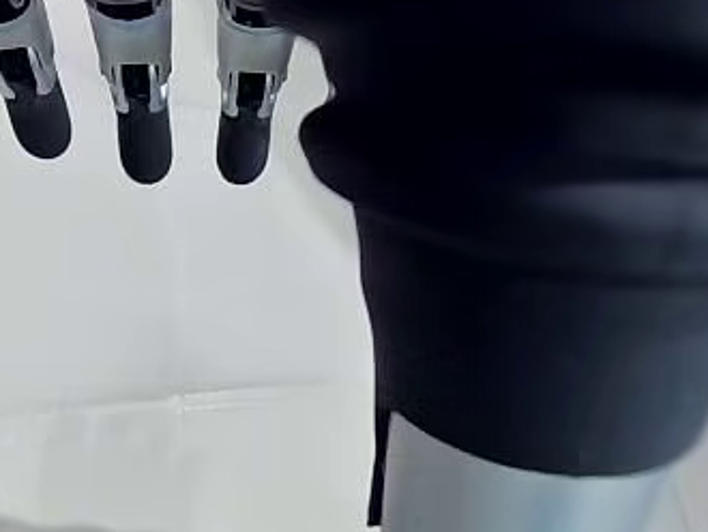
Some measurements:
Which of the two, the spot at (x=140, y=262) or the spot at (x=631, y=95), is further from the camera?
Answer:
The spot at (x=140, y=262)
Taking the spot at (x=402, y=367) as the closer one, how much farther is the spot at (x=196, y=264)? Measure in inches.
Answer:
9.5 in
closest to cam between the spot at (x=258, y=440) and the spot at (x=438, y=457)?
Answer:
The spot at (x=438, y=457)
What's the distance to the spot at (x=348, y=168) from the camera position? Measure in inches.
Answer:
2.4 in
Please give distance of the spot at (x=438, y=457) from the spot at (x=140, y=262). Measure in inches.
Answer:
9.5 in
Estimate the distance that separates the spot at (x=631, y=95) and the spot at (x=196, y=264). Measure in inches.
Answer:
10.8 in
